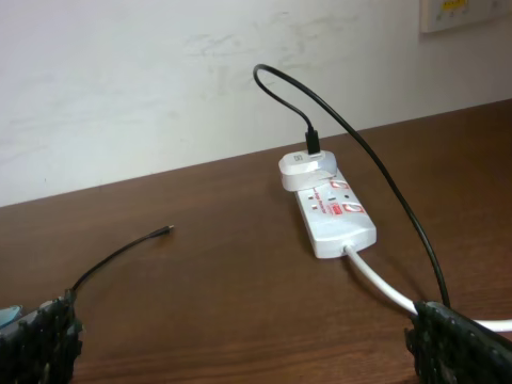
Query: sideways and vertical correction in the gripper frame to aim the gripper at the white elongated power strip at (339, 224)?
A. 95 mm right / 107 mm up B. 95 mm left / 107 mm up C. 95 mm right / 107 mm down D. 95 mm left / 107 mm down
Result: C
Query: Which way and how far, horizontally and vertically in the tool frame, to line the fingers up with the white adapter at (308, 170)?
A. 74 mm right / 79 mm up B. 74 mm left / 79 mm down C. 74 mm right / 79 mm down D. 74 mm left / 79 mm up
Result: C
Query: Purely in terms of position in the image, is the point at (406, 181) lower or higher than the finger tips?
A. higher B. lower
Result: A
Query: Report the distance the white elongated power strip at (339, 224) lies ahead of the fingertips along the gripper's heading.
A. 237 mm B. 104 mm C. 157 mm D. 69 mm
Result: A
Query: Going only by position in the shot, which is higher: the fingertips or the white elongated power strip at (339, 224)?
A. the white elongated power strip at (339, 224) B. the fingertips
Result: A
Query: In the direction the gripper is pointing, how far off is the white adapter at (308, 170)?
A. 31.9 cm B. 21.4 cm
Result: A
